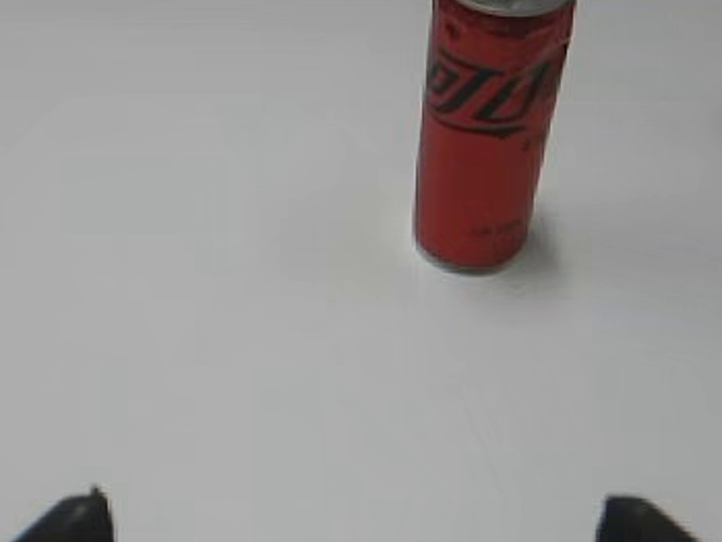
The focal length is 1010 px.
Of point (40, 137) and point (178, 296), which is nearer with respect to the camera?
point (178, 296)

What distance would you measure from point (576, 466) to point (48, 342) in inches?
9.11

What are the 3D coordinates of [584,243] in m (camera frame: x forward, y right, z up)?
(0.498, 0.108, 0.013)

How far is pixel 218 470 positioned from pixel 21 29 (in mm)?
352

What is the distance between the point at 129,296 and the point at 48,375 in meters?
0.055

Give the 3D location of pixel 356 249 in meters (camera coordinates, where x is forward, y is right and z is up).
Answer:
(0.491, -0.002, 0.010)

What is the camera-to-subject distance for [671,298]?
47.2 centimetres

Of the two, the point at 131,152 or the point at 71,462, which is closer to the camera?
the point at 71,462

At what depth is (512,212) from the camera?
46.3 cm

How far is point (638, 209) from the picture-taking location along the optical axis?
515mm

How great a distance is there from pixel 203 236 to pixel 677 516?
0.817 feet

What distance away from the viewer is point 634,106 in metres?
0.577

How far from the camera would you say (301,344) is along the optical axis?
0.447 metres

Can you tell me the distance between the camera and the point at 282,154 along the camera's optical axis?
1.780 ft

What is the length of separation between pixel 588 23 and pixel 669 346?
262 millimetres

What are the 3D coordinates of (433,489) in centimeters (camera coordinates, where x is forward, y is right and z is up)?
(39.6, 2.8, -8.5)

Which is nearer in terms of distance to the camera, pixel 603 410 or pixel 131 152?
pixel 603 410

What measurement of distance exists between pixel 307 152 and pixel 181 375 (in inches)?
6.39

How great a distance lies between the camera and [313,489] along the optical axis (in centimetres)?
39.4

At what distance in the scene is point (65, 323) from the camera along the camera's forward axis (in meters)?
0.453

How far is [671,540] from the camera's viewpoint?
10.4 cm

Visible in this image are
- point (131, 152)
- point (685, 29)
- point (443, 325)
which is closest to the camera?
point (443, 325)

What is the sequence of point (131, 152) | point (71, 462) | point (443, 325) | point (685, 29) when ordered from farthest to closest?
point (685, 29) → point (131, 152) → point (443, 325) → point (71, 462)
